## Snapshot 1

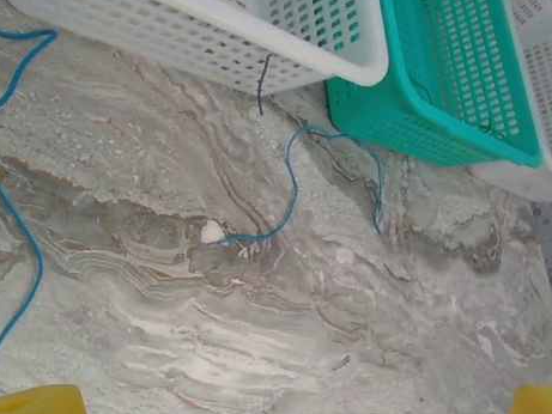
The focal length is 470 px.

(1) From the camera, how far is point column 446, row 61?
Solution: The camera is 59.8 cm from point column 446, row 61.
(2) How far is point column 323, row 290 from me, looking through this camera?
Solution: 38.1 cm, roughly.
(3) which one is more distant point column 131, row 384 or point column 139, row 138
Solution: My answer is point column 139, row 138.
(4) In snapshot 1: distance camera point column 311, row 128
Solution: 43.3 cm from the camera.
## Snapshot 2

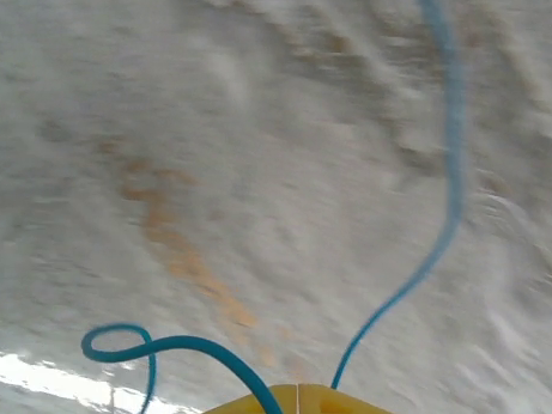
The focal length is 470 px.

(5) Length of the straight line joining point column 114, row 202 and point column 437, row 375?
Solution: I get 13.7 cm.
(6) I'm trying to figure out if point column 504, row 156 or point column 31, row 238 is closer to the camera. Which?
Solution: The closer one is point column 31, row 238.
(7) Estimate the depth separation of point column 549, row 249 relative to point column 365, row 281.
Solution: 2.8 cm, approximately.
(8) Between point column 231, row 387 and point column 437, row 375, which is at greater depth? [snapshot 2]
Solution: Point column 437, row 375 sits farther back.
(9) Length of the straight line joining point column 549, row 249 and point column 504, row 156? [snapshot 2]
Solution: I'd say 4.9 cm.
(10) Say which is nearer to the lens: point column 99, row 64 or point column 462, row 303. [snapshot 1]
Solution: point column 99, row 64
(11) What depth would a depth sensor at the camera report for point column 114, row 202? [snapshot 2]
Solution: 13.0 cm.
